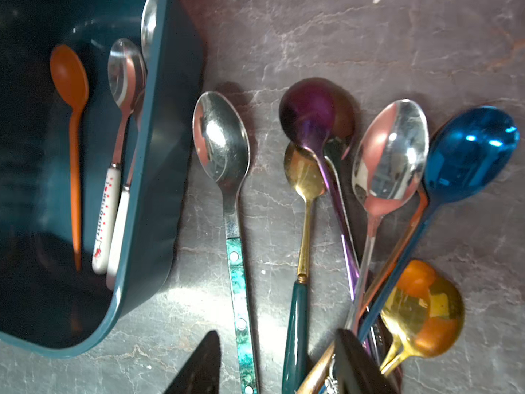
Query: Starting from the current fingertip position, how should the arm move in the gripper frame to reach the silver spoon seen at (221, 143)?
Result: Left: 41 millimetres, then up: 47 millimetres, then forward: 113 millimetres.
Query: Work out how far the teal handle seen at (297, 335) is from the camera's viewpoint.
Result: 170 millimetres.
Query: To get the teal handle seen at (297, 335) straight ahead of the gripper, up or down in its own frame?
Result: Down.
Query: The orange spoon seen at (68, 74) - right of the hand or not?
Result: No.
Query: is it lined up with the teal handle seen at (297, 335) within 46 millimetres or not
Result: No.
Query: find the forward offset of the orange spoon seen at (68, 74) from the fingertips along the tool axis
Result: 166 millimetres.
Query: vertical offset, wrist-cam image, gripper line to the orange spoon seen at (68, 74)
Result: Up: 88 millimetres.
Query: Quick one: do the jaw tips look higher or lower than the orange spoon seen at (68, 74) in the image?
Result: Lower.
